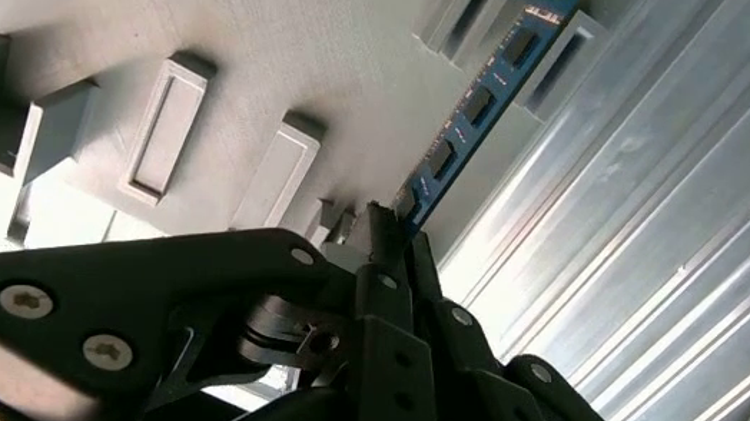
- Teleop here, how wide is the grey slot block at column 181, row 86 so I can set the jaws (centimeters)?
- 1.7 centimeters
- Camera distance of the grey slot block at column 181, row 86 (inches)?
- 8.3 inches
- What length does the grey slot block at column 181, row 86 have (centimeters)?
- 5.9 centimeters
